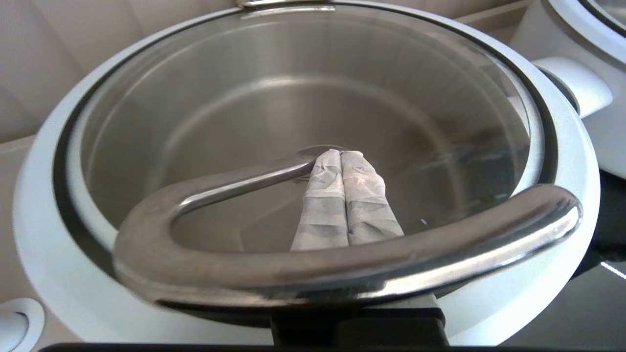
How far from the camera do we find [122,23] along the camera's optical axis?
0.306 metres

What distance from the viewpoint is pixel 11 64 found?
12.14 inches

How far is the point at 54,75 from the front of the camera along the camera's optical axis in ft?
1.071

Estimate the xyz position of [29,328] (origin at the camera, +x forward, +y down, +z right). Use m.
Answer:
(0.248, 0.116, -0.224)

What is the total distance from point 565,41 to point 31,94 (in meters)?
0.557

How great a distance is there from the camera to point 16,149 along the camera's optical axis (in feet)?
1.118

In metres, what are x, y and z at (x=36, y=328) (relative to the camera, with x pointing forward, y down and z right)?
(0.248, 0.116, -0.218)

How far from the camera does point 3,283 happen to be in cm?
26.7

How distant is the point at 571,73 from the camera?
0.299m

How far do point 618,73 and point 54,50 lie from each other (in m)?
0.527

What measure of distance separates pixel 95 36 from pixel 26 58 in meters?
0.070

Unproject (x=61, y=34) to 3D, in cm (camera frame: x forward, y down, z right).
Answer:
(29.6, -13.9, -23.8)

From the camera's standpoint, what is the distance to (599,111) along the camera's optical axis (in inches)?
12.17

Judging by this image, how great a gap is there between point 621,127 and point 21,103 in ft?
2.009

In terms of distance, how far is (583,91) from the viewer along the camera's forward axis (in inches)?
11.37

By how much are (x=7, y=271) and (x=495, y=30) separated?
2.182 feet

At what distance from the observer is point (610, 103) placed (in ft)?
0.970

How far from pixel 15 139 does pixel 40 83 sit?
76 millimetres
